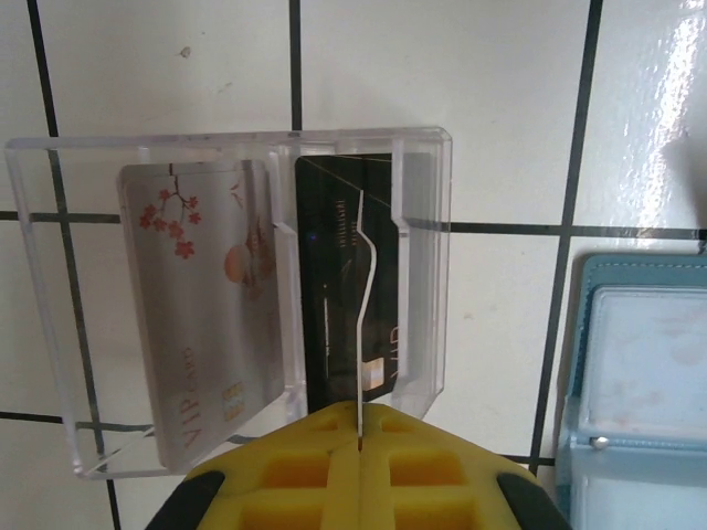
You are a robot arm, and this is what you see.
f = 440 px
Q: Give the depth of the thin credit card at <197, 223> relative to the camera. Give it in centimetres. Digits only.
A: 12.4
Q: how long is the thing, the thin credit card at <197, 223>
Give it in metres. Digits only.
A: 0.088
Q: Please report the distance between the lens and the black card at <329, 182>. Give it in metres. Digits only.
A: 0.124
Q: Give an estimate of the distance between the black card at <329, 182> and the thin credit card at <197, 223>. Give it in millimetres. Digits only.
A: 40
